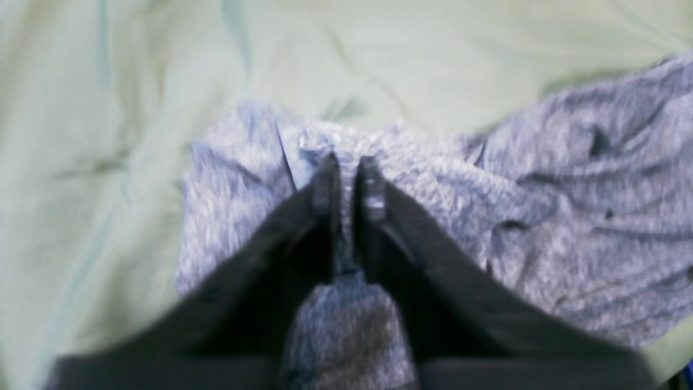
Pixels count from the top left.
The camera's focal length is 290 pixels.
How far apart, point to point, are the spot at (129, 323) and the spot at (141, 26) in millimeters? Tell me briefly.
Roughly 195 mm in a straight line.

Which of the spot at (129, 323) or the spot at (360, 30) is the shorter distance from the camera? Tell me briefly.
Looks like the spot at (129, 323).

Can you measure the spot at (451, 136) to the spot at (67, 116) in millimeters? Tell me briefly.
I'd say 252 mm.

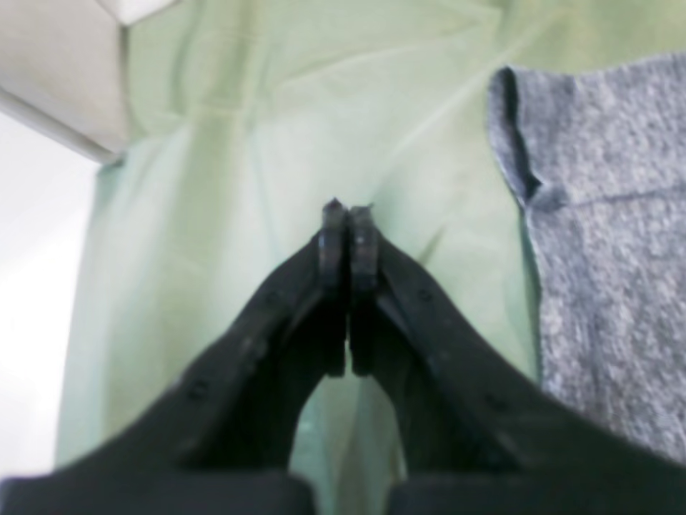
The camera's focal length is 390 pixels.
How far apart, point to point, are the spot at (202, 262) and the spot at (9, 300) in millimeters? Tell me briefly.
Roughly 160 mm in a straight line.

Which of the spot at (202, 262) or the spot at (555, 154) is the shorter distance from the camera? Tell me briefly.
Looks like the spot at (555, 154).

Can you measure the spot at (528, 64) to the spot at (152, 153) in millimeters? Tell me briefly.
I'd say 196 mm.

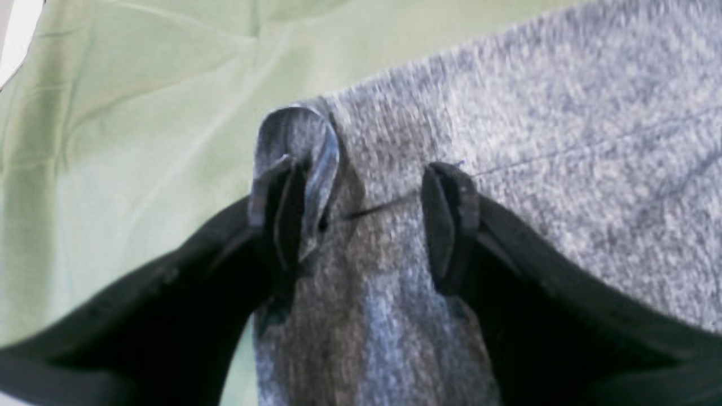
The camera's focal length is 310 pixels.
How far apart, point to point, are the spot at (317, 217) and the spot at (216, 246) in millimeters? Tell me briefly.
Roughly 50 mm in a straight line.

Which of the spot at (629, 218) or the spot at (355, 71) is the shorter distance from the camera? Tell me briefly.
Looks like the spot at (629, 218).

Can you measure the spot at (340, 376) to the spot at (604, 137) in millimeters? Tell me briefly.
I'd say 125 mm.

